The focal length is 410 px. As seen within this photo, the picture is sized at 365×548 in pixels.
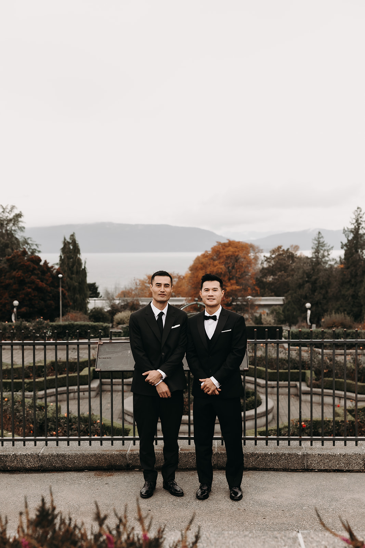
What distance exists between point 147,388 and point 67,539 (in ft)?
6.26

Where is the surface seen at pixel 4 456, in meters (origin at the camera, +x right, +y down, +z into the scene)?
(-1.92, 1.97, 4.46)

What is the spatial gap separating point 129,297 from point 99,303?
845 centimetres

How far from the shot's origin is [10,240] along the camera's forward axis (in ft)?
148

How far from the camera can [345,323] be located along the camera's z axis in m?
29.5

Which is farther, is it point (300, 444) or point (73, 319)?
point (73, 319)

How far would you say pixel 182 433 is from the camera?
10359mm

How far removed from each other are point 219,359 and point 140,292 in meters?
53.2

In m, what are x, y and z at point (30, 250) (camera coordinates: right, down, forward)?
(-17.92, -2.72, 48.56)

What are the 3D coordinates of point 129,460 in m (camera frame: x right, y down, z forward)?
(-0.58, 2.01, 4.45)

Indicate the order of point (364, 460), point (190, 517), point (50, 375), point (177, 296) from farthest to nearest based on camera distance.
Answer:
1. point (177, 296)
2. point (50, 375)
3. point (364, 460)
4. point (190, 517)

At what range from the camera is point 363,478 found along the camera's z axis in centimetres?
428

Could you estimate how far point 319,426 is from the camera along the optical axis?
28.6 ft

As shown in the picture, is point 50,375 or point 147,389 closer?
point 147,389

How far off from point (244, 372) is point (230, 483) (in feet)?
3.65

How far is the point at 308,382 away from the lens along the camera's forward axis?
15266 millimetres

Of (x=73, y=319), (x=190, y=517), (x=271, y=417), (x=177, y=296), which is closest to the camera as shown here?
(x=190, y=517)

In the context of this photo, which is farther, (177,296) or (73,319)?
(177,296)

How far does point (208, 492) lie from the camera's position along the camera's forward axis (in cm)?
388

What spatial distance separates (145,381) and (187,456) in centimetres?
119

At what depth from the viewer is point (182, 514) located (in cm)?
357

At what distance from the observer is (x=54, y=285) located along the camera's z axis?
121ft

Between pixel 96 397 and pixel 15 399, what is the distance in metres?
4.45
